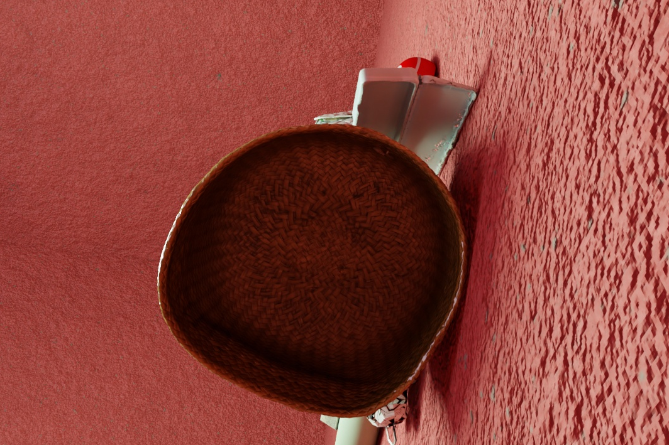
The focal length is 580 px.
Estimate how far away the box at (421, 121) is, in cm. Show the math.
Edge pixels: (357, 81), (460, 128)
True size ≈ 14.1 cm
Size in pixels = √((460 − 357)² + (128 − 81)²) = 113 px
Distance from the camera = focal length × true size / size in pixels = 580 × 14.1 / 113 = 72.4 cm
